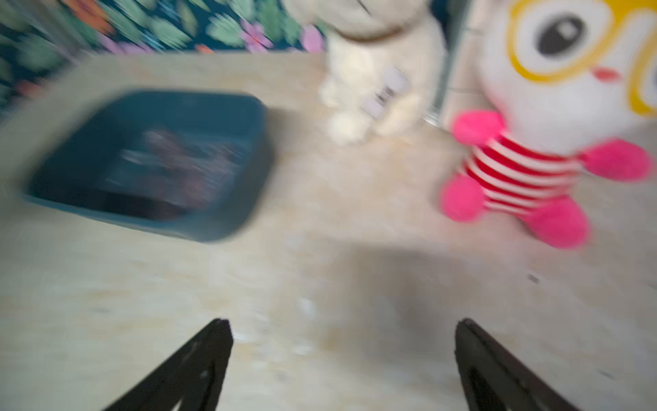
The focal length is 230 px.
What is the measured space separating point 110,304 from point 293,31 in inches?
19.17

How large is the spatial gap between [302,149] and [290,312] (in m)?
0.195

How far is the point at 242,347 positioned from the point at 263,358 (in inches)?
0.91

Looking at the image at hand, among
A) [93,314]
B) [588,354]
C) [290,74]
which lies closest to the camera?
[588,354]

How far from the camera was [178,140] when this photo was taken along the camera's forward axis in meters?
0.351

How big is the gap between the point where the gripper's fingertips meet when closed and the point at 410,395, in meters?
0.134

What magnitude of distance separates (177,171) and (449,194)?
354 mm

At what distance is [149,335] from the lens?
23.0 centimetres

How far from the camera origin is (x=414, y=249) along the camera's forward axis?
0.232 m

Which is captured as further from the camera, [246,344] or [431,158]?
[431,158]

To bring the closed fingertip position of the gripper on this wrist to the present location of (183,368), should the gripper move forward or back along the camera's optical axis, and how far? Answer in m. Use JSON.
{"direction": "back", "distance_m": 0.026}

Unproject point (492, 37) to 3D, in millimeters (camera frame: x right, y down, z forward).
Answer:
(112, -110, 166)

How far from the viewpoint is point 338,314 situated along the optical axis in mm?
214

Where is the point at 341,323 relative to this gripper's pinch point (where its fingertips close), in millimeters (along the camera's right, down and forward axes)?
(3, 54, 114)

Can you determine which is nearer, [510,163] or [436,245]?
[510,163]

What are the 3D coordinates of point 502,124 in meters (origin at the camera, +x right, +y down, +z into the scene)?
(0.132, -0.057, 0.184)

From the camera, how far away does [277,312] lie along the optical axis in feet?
0.731

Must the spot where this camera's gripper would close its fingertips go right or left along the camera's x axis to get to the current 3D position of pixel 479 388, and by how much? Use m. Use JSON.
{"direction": "right", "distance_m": 0.049}

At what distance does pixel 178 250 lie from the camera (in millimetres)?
273

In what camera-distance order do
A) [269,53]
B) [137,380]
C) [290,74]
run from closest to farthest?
[137,380], [290,74], [269,53]

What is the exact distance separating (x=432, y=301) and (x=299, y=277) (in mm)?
128

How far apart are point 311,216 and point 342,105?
0.453 ft

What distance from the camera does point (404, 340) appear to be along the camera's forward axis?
19.6cm

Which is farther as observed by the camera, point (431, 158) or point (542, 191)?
point (431, 158)

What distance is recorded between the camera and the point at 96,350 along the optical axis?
231mm

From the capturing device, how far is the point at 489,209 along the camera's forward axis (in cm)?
23.2

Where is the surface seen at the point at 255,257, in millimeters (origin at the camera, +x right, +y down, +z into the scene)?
(-91, 58, 254)
